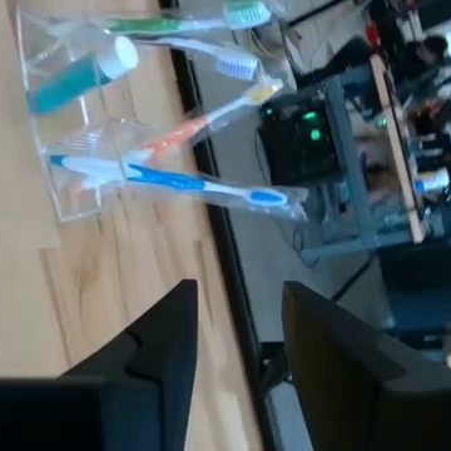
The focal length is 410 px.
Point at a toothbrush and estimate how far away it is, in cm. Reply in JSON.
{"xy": [236, 62], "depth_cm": 29.6}
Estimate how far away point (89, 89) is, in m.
0.294
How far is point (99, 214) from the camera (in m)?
0.360
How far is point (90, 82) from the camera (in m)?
0.288
